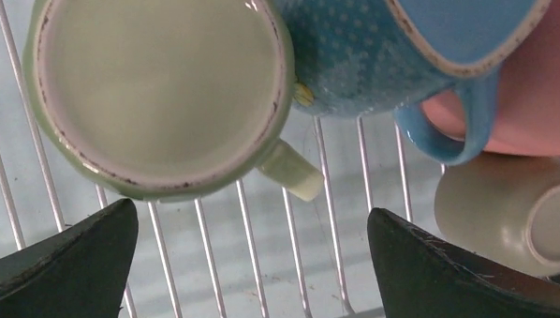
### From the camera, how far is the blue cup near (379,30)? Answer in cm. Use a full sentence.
The blue cup near (379,30) appears at a camera distance of 11.6 cm.

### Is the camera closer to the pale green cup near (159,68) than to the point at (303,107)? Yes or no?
yes

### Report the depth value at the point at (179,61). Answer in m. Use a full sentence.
The estimated depth of the point at (179,61) from the camera is 0.117 m.

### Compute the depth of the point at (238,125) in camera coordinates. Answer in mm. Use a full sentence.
The camera sees the point at (238,125) at a depth of 123 mm.

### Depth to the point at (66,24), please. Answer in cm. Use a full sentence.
In camera coordinates, the point at (66,24) has a depth of 10.8 cm.

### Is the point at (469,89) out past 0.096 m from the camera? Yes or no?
yes

